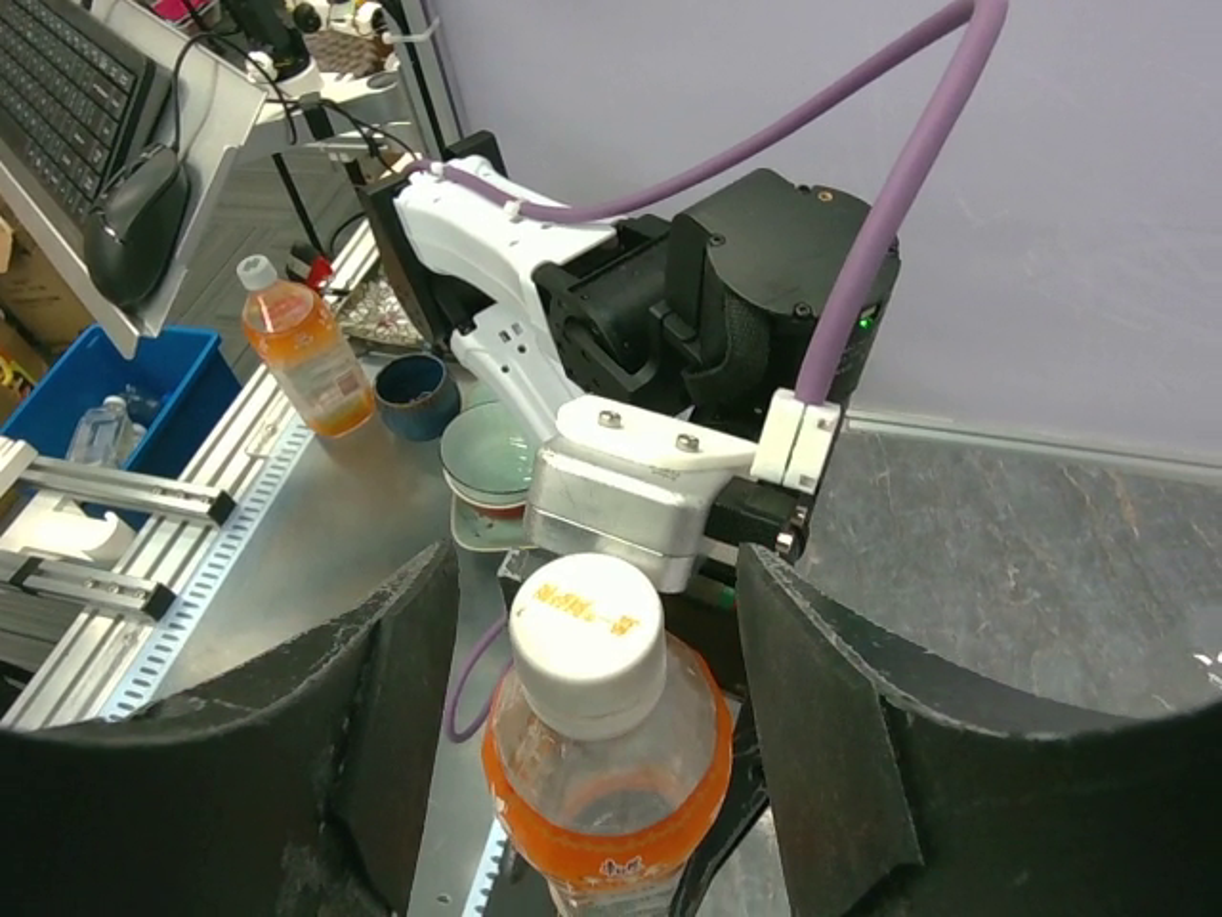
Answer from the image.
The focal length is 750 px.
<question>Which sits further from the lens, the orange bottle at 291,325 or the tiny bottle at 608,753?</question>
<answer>It's the orange bottle.</answer>
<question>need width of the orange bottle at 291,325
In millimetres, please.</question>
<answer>Approximately 76 millimetres.</answer>
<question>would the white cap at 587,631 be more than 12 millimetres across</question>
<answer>Yes.</answer>
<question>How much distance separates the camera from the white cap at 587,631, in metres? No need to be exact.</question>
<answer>The camera is 0.14 metres from the white cap at 587,631.</answer>
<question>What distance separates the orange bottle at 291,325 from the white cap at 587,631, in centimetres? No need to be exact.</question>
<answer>Close to 65 centimetres.</answer>
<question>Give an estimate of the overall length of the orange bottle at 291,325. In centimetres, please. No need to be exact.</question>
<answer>around 20 centimetres</answer>
